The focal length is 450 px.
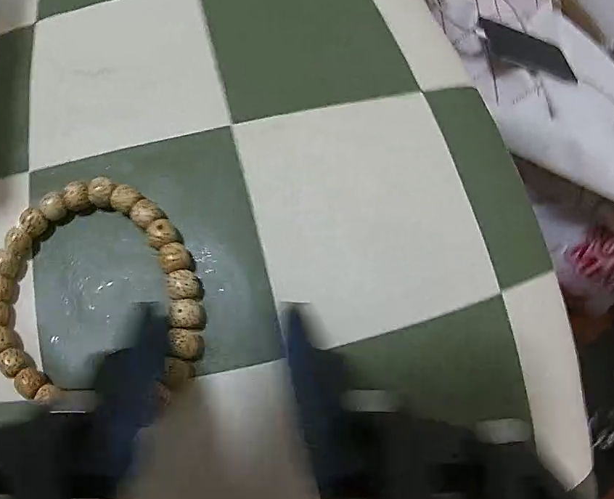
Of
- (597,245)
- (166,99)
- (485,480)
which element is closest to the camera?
(485,480)

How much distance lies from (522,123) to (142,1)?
1.453ft

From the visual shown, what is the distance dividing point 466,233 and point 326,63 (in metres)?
0.083

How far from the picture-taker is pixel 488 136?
165 mm

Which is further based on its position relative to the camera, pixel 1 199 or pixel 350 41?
pixel 350 41

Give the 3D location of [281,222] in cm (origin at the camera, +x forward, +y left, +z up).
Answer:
(14.4, 0.8, 0.9)

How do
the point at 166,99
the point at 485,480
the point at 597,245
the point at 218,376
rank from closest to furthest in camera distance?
the point at 485,480, the point at 218,376, the point at 166,99, the point at 597,245

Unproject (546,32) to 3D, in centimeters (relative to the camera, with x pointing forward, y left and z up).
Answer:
(54.0, -37.2, 30.0)

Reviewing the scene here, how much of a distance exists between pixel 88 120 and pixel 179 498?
0.135 m

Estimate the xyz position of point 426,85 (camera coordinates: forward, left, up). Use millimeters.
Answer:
(168, -50, 64)

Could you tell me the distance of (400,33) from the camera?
174 mm

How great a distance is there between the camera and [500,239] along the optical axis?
0.153m

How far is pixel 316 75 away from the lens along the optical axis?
0.162 metres

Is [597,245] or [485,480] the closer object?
[485,480]

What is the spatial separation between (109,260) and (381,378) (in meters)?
0.094

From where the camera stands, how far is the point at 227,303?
0.135 meters

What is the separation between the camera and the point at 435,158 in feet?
0.519

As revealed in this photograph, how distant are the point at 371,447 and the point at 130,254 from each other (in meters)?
0.099

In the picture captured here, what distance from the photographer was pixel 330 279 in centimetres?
14.1

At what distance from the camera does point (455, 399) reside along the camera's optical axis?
13.5 centimetres

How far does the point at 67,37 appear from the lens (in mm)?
156

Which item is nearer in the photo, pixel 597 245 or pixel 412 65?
pixel 412 65

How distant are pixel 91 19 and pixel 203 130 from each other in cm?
8.1
